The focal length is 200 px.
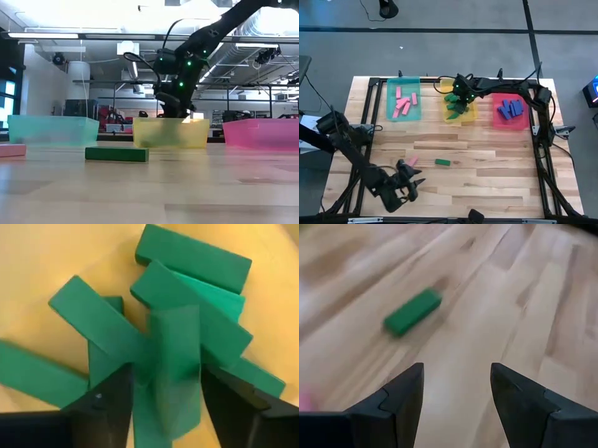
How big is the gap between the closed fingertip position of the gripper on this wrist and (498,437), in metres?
0.11

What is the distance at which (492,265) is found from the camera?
1.075 ft

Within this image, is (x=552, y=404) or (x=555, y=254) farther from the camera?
(x=555, y=254)

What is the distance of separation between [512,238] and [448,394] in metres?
0.34

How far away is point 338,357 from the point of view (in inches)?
7.47

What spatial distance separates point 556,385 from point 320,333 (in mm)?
258

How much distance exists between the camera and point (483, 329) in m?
0.25

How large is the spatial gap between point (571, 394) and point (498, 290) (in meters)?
0.16

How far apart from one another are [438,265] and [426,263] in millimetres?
19

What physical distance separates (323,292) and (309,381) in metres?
0.11

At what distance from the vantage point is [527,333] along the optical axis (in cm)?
26.1

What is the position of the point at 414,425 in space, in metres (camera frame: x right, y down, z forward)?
(-0.014, 0.038, 0.084)

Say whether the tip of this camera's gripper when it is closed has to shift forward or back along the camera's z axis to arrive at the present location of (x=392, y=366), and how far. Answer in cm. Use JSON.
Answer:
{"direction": "forward", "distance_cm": 8.7}

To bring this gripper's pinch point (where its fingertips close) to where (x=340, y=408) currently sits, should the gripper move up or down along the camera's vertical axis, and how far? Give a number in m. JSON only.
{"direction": "down", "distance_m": 0.041}

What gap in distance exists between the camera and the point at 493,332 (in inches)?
9.84

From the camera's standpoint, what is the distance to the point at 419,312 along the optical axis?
0.23 meters

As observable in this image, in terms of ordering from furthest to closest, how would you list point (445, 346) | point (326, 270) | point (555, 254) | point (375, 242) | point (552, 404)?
1. point (555, 254)
2. point (375, 242)
3. point (326, 270)
4. point (445, 346)
5. point (552, 404)

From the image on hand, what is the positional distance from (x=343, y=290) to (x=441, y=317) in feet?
0.40

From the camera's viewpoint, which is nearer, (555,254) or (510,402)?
(510,402)

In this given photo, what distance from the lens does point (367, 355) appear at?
197 millimetres

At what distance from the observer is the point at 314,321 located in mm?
205

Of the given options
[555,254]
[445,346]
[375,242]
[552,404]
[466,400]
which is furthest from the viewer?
[555,254]

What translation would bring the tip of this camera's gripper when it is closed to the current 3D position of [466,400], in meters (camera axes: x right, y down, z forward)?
(0.011, 0.042, 0.085)

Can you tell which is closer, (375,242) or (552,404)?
(552,404)

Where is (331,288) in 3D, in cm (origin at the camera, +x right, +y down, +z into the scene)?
(-13.9, -5.6, 23.2)

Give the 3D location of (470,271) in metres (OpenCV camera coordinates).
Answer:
(0.032, -0.097, 0.306)

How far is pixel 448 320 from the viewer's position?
244 mm
